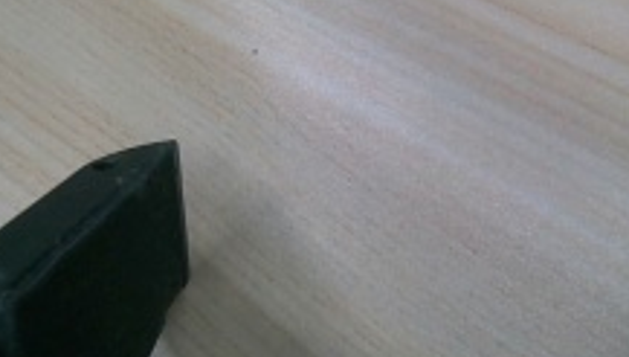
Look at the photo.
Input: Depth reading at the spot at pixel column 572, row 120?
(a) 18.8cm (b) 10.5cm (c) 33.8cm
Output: b
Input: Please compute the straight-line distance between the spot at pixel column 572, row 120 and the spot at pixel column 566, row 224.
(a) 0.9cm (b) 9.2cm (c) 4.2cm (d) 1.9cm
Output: d
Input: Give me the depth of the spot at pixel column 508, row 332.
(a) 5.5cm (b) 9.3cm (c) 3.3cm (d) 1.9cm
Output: b
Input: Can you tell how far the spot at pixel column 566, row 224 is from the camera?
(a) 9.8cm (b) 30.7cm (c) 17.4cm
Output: a
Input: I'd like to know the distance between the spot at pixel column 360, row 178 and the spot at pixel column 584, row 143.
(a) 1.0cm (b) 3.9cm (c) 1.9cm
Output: b
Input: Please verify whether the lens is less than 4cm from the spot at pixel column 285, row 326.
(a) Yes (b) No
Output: b
